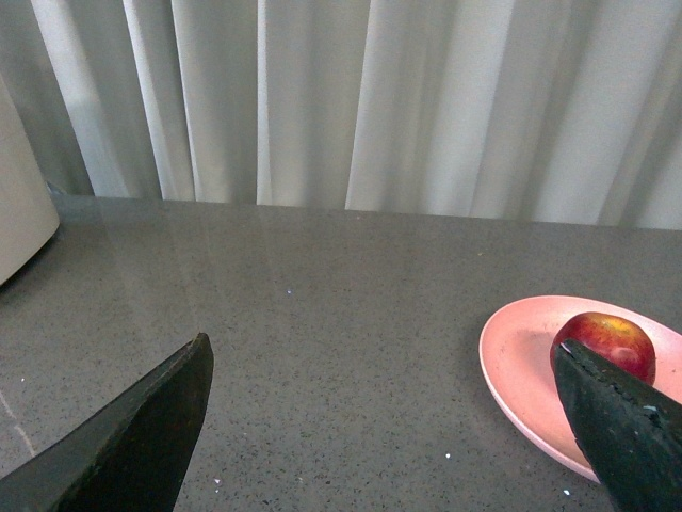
Estimate how far from the lens the surface at 298,319 is. Report lengths in centimeters. No need to be exact. Format: JSON
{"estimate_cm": 49}
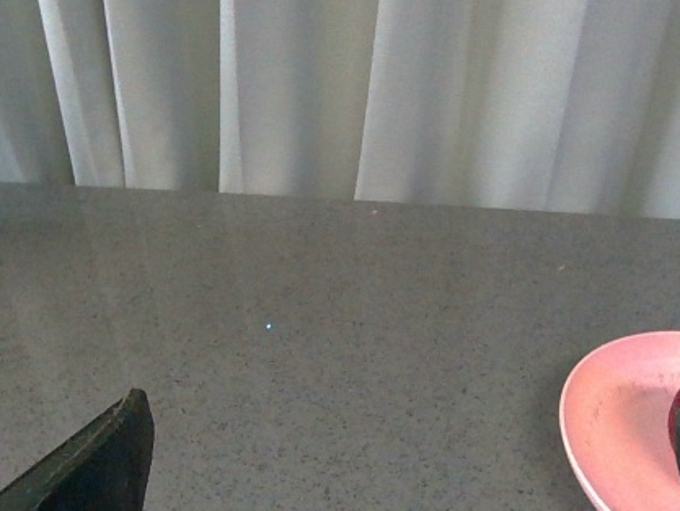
Estimate how far from the lens the surface at 17,128 is. Report lengths in centimeters. No need to be exact. Format: JSON
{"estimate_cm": 76}
